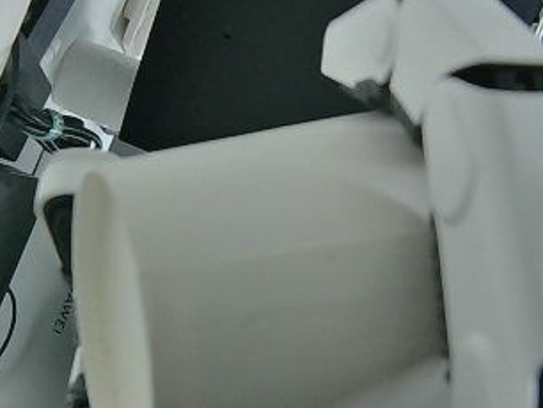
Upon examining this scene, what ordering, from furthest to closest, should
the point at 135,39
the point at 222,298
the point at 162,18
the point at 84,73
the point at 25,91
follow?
1. the point at 135,39
2. the point at 84,73
3. the point at 162,18
4. the point at 25,91
5. the point at 222,298

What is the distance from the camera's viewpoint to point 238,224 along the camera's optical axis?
10.0 cm

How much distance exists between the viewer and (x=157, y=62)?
0.77m

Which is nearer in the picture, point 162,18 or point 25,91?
point 25,91

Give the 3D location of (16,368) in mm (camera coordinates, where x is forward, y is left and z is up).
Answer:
(885, 278, -179)

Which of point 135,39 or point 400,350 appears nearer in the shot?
point 400,350

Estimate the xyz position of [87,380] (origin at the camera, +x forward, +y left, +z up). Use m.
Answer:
(0.110, 0.025, -0.024)

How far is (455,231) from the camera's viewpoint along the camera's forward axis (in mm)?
93

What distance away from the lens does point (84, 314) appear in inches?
4.43

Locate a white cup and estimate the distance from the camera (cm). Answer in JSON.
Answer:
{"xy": [252, 316], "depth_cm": 9.6}

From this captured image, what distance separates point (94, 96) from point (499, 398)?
828 mm

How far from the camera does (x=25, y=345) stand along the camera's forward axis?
0.88m

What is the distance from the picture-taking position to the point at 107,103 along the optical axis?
87.1 cm

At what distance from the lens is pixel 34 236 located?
2.854 feet

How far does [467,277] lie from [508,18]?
1.60 inches

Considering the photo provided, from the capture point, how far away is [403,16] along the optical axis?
0.12m

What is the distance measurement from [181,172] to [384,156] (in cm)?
2.6
